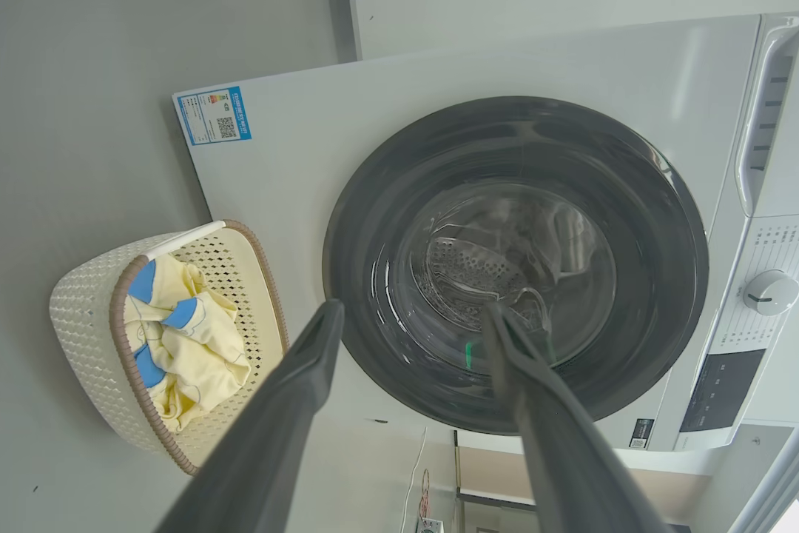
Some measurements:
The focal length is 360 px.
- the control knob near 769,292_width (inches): 2.3
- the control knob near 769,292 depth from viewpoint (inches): 17.3
